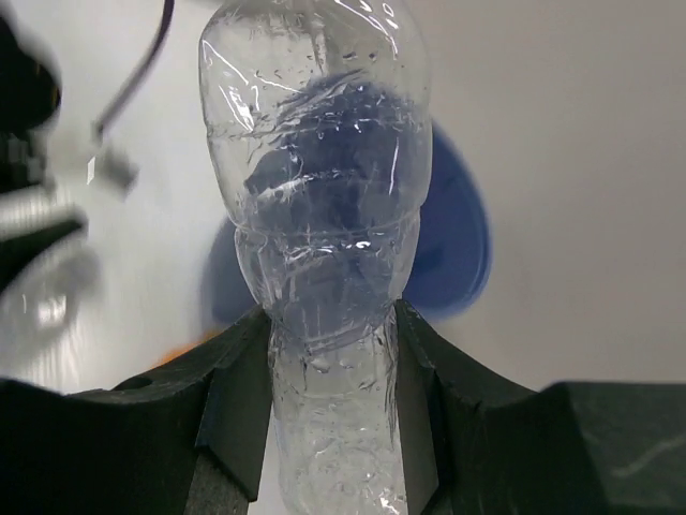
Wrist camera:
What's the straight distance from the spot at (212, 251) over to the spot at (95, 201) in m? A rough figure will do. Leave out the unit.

0.14

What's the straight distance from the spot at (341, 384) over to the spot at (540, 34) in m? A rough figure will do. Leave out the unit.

0.62

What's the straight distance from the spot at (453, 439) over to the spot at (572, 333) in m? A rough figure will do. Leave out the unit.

0.57

